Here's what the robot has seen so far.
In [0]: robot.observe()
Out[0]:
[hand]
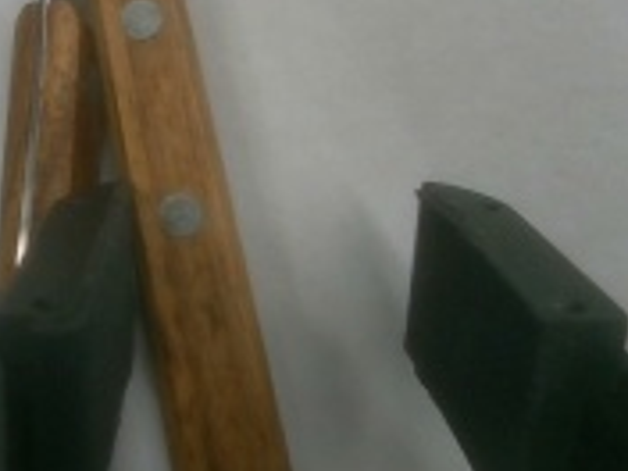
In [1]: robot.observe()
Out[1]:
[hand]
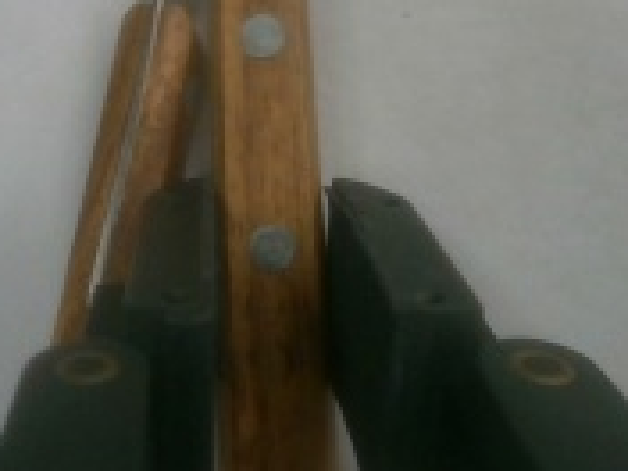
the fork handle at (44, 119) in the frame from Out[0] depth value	100 mm
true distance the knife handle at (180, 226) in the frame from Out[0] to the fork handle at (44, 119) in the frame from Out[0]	29 mm
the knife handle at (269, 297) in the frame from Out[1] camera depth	86 mm
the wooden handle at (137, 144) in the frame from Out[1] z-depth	87 mm
